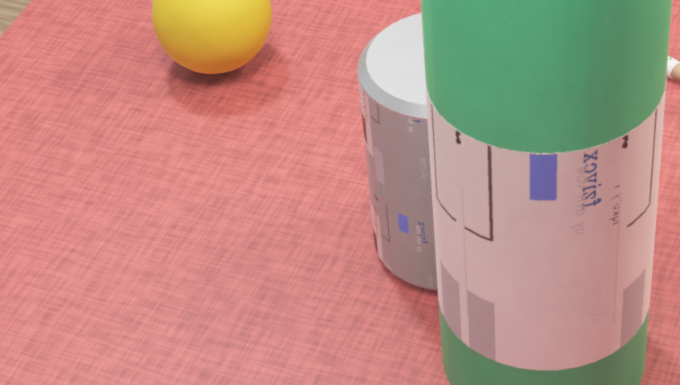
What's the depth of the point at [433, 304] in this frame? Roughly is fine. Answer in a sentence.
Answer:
The scene depth at the point at [433, 304] is 70 cm.
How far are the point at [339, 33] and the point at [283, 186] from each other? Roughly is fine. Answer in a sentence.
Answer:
The distance from the point at [339, 33] to the point at [283, 186] is 13 cm.
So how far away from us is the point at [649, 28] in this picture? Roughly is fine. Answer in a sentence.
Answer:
The z-distance from the camera to the point at [649, 28] is 51 cm.
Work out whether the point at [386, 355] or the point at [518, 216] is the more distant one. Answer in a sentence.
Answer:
Ranking the point at [386, 355] and the point at [518, 216] by depth, the farther comes out as the point at [386, 355].
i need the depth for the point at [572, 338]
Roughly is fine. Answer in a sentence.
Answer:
Seen from the camera, the point at [572, 338] lies at a depth of 60 cm.
